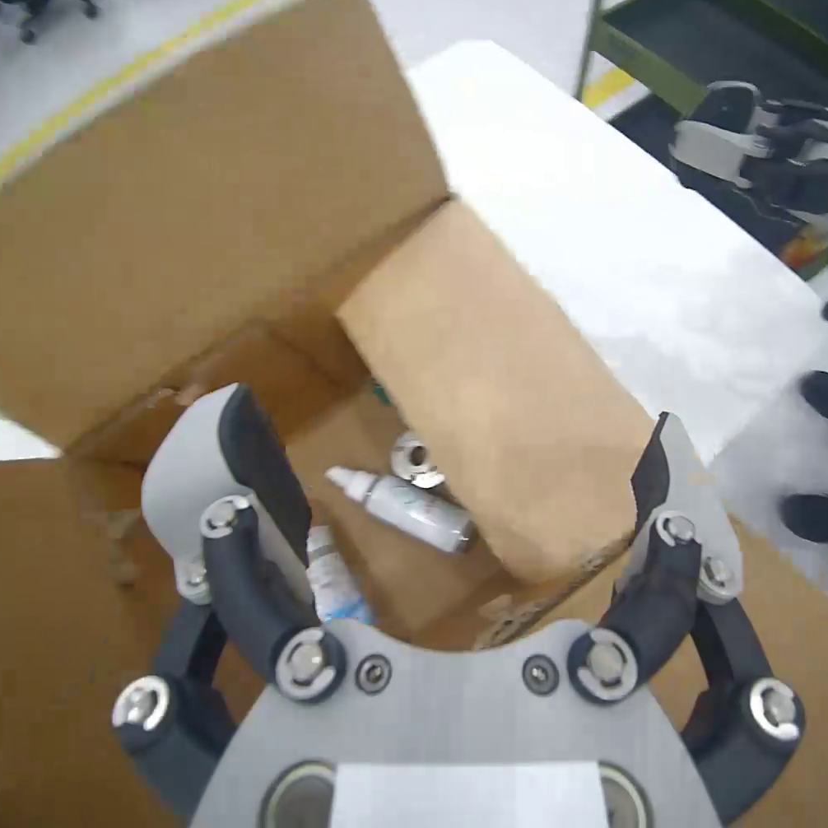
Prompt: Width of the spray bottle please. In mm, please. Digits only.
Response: 38

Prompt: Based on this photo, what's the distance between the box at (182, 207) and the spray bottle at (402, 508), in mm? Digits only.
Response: 257

